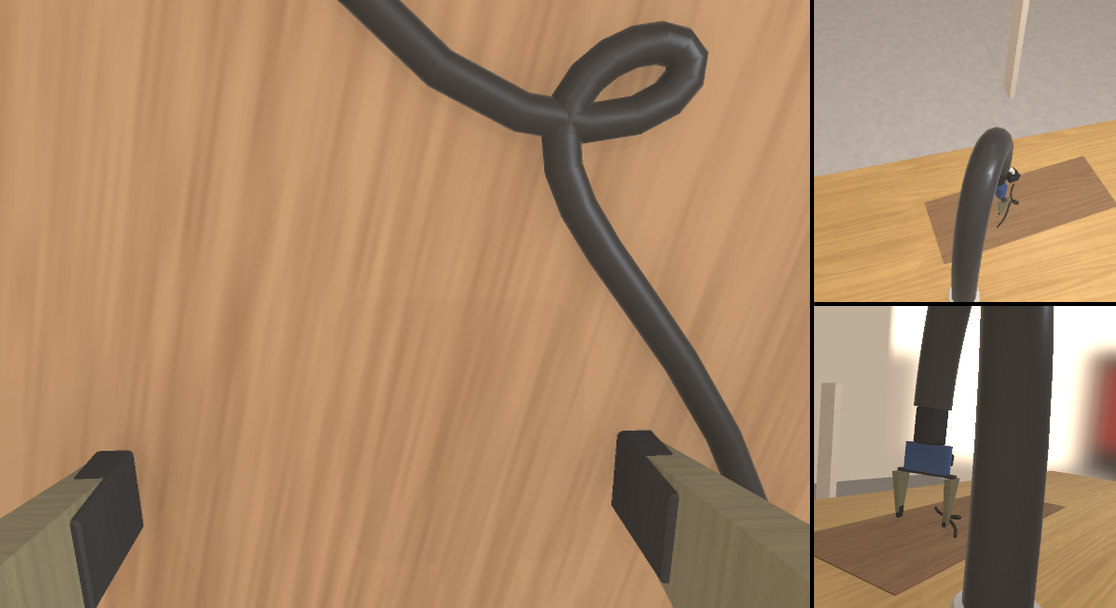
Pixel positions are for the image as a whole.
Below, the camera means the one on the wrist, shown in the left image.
- what is distance of the spot at column 41, row 147 to the camera
Give it in centimeters.
= 9.8
- Could you estimate how far the spot at column 2, row 118 is from the camera, in centimeters?
= 9.6
- What distance separates the spot at column 608, row 402 from the camera, in centimeters?
= 11.4
- Where along the depth axis is the spot at column 232, row 156, counting from the camera, in centimeters?
= 9.9
- please estimate depth for the spot at column 103, row 245
Give it in centimeters.
= 10.2
